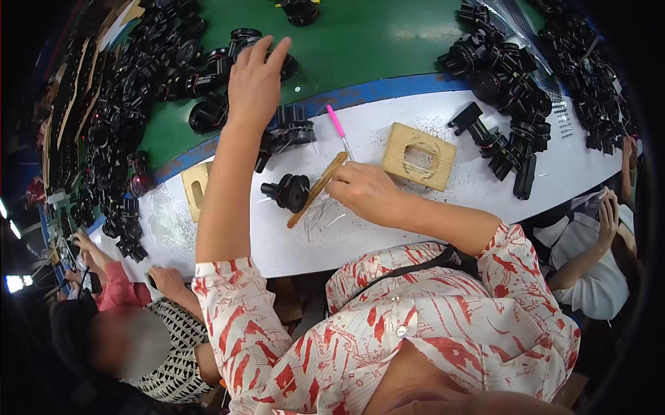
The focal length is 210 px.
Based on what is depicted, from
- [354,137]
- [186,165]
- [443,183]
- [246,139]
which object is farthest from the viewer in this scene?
[186,165]

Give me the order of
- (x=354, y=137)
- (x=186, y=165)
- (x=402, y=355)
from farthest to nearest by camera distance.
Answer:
(x=186, y=165), (x=354, y=137), (x=402, y=355)

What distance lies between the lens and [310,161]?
0.39 metres

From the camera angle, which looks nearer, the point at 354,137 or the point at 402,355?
the point at 402,355

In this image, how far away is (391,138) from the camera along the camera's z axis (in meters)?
0.32

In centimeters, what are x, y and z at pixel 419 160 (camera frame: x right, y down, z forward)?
(16.9, -9.2, 35.2)

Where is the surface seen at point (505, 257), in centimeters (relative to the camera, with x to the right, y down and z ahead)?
(26.2, 6.8, 22.3)

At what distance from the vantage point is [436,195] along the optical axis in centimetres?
36.6

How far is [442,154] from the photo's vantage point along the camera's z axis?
1.017ft

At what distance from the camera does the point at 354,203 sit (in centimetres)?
29.0

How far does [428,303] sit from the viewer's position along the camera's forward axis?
0.582ft

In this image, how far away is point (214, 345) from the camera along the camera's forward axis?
18.5cm

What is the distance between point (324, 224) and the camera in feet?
1.35

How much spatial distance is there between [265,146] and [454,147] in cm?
32.2

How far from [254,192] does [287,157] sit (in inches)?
3.85

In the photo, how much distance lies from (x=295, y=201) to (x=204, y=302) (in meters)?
0.22

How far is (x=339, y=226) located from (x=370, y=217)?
0.12m

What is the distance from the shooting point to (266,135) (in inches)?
14.45

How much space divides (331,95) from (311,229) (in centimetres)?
25.7

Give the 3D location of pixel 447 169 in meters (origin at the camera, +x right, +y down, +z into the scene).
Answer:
(0.206, -0.071, 0.315)

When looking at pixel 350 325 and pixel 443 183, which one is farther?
pixel 443 183

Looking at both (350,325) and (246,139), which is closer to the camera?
(350,325)

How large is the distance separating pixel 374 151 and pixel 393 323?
284 mm
